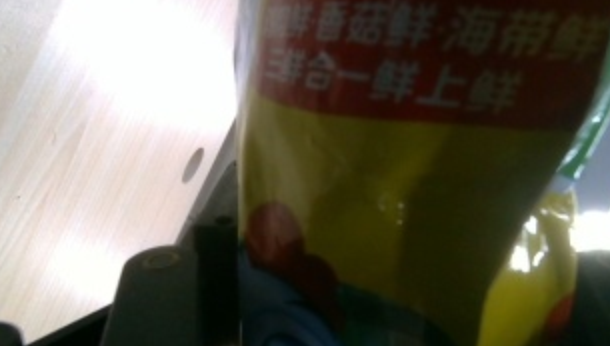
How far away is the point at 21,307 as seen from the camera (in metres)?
0.315

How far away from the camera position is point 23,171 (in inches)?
9.81

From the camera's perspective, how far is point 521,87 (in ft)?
0.166

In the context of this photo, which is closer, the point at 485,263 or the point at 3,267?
the point at 485,263

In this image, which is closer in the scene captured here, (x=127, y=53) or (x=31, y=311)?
(x=127, y=53)

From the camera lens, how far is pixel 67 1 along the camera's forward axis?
0.221m

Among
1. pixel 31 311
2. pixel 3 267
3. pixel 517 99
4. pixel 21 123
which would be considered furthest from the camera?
pixel 31 311

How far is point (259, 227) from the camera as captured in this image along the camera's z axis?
0.222ft

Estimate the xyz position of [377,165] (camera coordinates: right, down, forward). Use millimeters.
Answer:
(9, -1, 56)

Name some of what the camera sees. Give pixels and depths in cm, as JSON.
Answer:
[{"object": "packet", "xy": [427, 165], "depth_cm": 5.5}]

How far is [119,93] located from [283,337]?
0.283 m

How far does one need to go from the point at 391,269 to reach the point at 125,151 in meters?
0.337

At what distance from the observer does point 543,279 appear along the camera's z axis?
2.49 inches

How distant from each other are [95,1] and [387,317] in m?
0.250

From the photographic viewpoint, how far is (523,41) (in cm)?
4.9

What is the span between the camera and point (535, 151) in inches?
2.08

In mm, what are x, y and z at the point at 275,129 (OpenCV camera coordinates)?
(-4, -6, 63)

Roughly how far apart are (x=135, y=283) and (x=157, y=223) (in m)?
0.463
